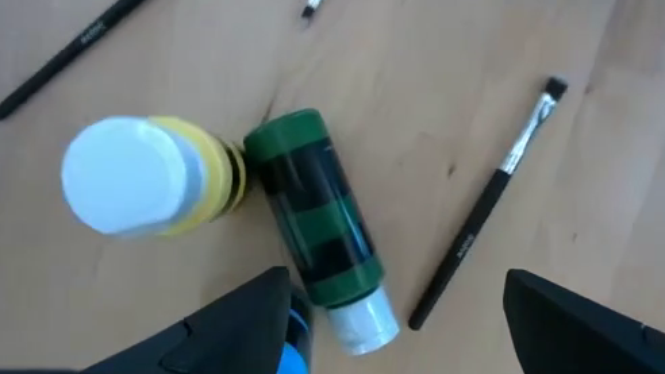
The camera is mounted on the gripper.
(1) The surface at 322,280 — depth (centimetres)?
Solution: Close to 17.0 cm.
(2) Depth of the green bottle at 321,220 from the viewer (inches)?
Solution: The depth is 6.6 in.
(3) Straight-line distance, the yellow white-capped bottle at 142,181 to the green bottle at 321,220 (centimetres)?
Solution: Straight line: 8.0 cm.
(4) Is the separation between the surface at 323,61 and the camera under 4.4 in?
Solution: No.
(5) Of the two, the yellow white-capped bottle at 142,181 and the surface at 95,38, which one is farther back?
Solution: the surface at 95,38
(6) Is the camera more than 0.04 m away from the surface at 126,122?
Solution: Yes.
